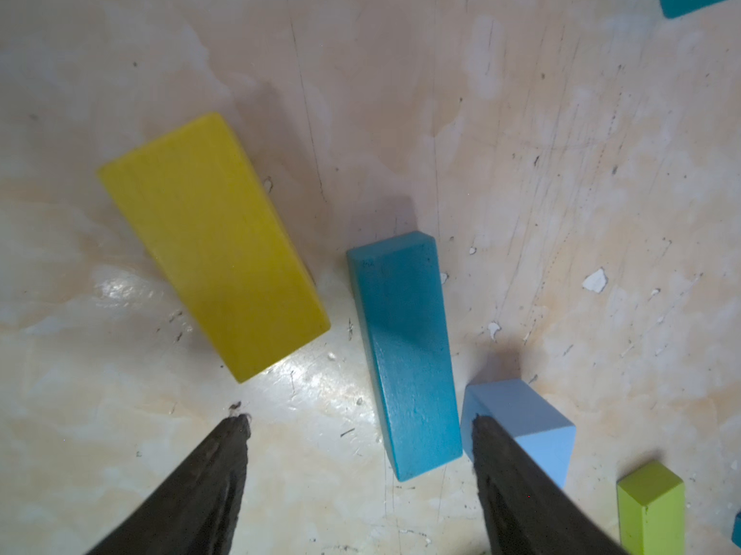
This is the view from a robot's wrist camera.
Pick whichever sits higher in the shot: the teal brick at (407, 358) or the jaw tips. the teal brick at (407, 358)
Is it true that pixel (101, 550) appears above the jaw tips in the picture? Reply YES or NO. NO
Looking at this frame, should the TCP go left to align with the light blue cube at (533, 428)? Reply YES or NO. NO
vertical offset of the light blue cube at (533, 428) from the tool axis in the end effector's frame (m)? down 0.022
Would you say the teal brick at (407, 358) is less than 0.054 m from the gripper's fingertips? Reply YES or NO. YES
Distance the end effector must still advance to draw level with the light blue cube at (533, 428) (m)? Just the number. 0.018
